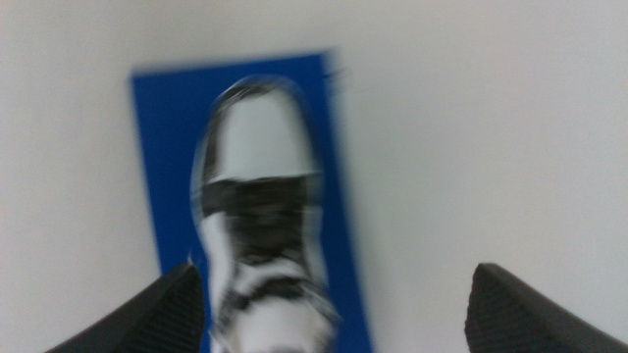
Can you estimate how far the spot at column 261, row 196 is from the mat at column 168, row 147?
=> 2.9in
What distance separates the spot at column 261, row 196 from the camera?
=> 6.8in
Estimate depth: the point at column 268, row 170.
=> 6.9in
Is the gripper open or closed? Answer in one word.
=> Open
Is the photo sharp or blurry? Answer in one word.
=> Blurry
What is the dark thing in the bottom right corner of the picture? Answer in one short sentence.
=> It is one of the gripper's fingers.
